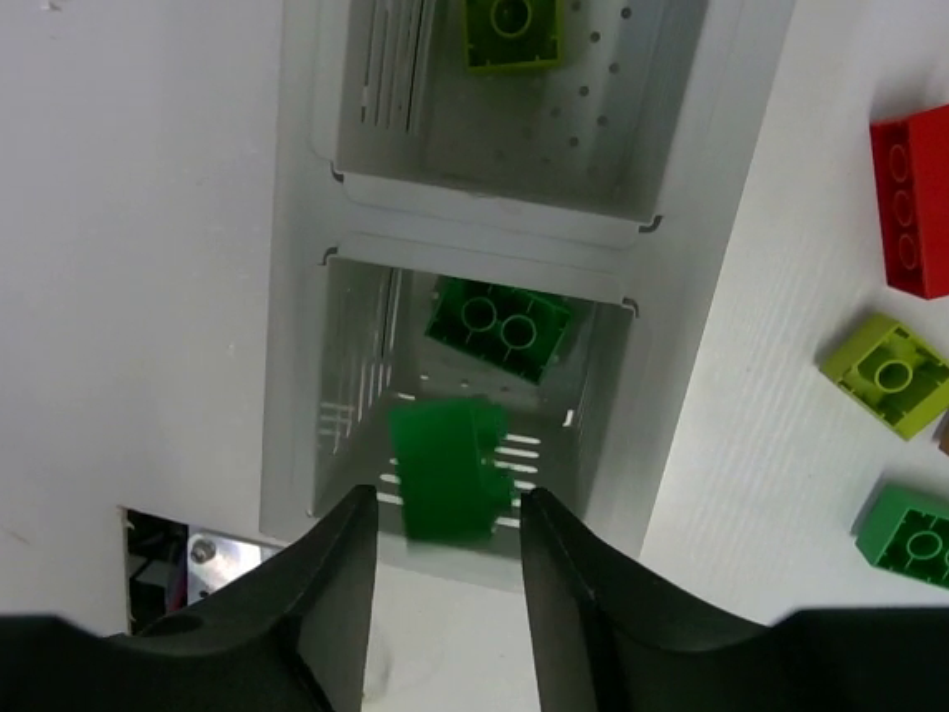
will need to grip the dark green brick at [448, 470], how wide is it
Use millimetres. around 24 mm
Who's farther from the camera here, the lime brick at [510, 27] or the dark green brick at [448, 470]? the lime brick
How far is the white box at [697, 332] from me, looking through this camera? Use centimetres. around 15.3 cm
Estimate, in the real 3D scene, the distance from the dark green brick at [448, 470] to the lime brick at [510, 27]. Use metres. around 0.154 m
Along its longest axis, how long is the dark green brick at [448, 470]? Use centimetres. around 3.4 cm
